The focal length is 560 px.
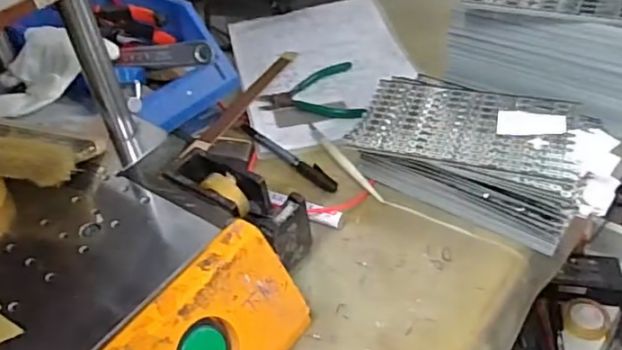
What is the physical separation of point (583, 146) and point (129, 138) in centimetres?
40.5

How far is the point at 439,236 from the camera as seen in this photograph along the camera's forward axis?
0.506 meters

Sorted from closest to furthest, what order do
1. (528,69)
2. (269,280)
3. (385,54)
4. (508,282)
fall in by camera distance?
(269,280), (508,282), (528,69), (385,54)

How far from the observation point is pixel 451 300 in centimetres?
45.4

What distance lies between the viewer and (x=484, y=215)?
508 mm

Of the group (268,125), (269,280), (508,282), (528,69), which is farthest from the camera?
(268,125)

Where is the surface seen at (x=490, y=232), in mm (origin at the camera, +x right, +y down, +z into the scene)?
(159, 52, 506)

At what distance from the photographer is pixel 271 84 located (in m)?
0.693

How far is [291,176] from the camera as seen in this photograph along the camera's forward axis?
57.2 centimetres

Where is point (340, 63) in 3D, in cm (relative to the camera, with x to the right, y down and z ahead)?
(3.7, -14.0, 71.7)

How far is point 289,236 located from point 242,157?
16.5 centimetres

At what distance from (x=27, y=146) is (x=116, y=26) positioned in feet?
0.930

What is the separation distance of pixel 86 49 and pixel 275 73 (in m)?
0.292

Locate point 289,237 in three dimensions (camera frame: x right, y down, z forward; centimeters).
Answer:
(-1.7, 5.1, 45.6)

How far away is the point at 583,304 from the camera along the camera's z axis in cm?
67.7

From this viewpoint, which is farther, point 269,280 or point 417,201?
point 417,201

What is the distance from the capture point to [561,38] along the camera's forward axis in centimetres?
54.1

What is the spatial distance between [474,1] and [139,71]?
14.19 inches

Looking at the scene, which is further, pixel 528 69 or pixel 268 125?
pixel 268 125

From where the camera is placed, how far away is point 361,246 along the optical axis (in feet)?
1.657

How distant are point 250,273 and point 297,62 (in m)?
0.390

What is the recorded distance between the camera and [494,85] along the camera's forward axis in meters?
0.602

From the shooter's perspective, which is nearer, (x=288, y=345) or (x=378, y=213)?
(x=288, y=345)
